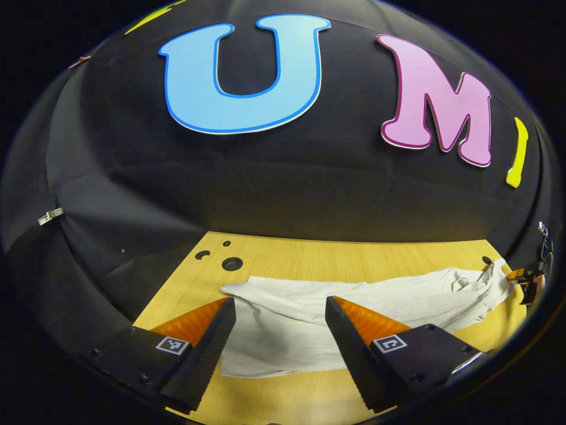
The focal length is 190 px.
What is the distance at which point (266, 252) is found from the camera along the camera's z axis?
1.659ft

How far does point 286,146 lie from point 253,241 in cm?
33.9

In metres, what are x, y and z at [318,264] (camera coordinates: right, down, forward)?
(0.092, 0.151, 0.458)

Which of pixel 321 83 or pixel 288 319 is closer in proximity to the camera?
pixel 321 83

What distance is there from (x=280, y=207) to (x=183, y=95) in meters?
0.361

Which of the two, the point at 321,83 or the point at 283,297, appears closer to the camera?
the point at 321,83

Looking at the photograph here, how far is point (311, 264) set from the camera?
1.512 ft

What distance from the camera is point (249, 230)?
539 mm

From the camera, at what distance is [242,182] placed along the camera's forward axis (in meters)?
0.404

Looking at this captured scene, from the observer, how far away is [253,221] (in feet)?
1.653

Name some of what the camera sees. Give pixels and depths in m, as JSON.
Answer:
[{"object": "pale wooden table", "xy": [351, 260], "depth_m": 0.468}]

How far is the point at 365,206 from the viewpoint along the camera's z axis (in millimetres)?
415

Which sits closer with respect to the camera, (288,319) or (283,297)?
(288,319)

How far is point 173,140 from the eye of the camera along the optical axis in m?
0.330

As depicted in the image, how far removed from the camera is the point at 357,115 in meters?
0.272

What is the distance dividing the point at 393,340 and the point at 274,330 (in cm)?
28.0

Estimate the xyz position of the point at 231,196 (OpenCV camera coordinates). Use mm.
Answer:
(-125, -43, 443)

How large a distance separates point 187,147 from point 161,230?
34.8 centimetres
